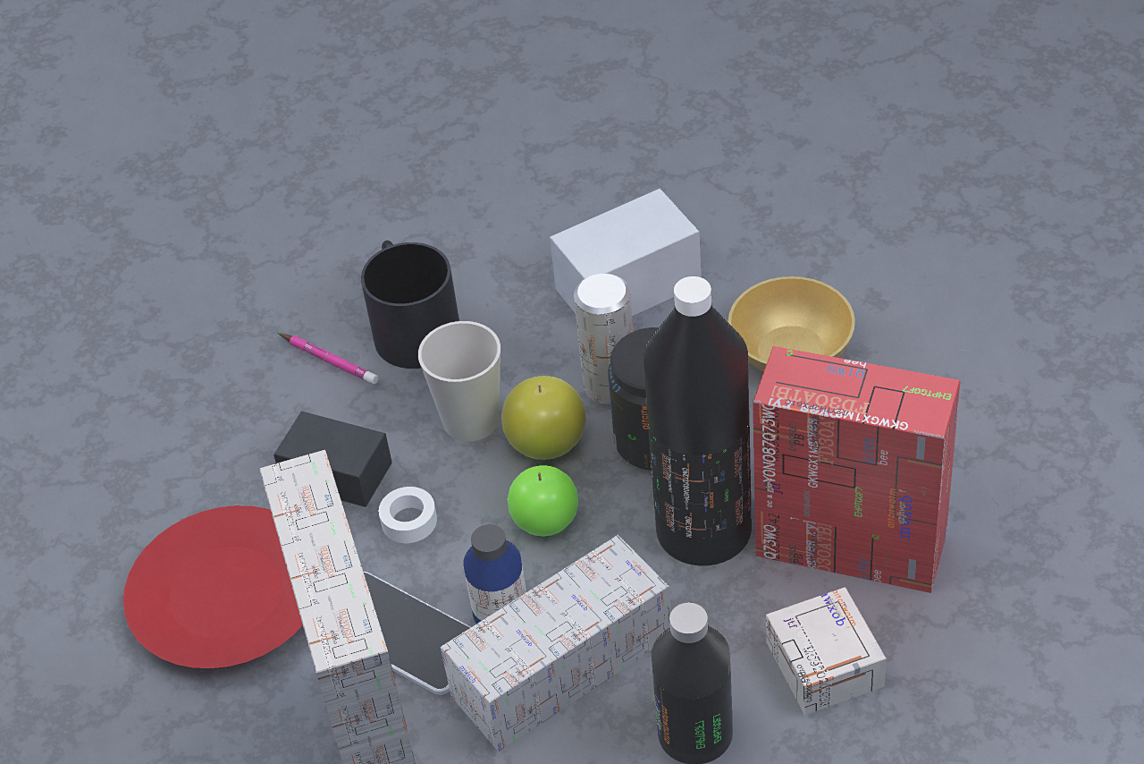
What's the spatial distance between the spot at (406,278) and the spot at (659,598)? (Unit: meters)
0.50
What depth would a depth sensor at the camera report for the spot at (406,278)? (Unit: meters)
2.10
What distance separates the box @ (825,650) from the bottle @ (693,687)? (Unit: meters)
0.16
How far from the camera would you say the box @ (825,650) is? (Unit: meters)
1.76
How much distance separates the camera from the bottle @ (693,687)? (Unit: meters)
1.66
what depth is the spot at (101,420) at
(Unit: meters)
2.06
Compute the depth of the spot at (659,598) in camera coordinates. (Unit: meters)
1.78
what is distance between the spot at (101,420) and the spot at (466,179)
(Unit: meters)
0.48
